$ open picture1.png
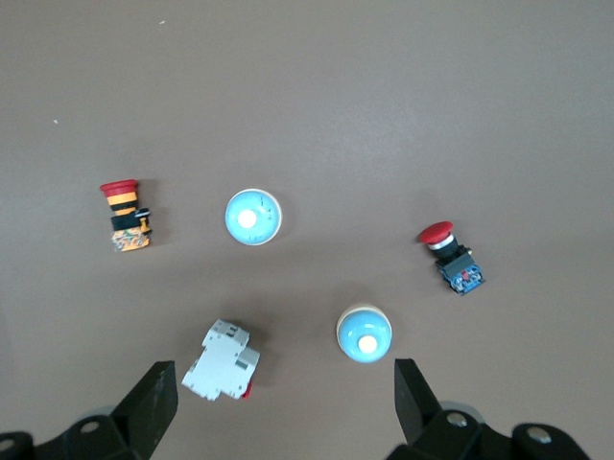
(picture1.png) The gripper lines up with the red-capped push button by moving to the right.
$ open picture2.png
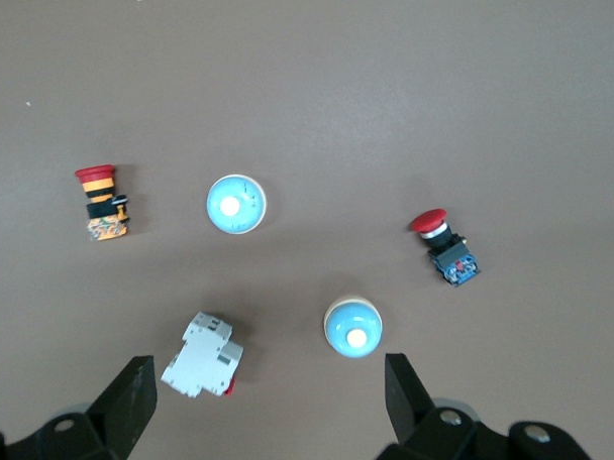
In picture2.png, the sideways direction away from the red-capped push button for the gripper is left.
